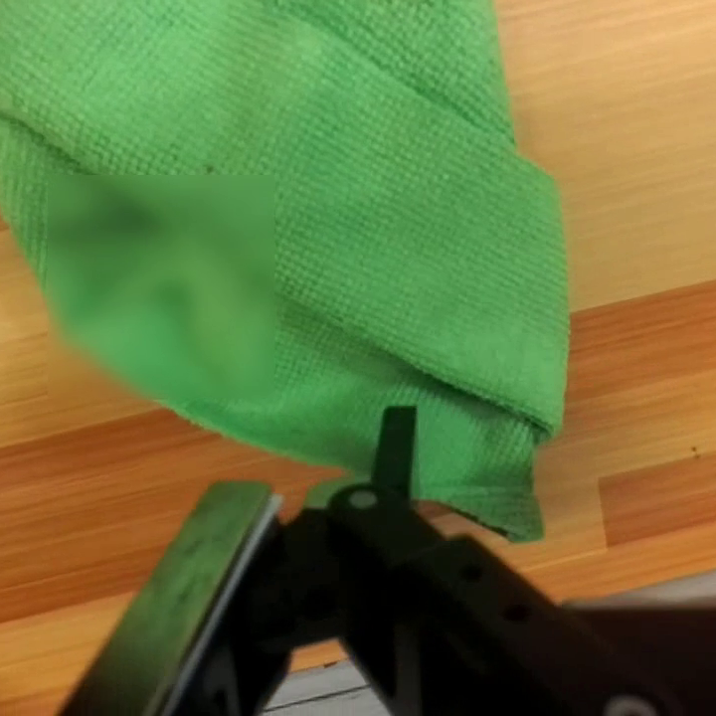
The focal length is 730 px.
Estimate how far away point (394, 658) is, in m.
0.113
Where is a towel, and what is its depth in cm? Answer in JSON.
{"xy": [387, 220], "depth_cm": 18.3}
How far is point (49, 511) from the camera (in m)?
0.224
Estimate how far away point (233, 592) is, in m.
0.097
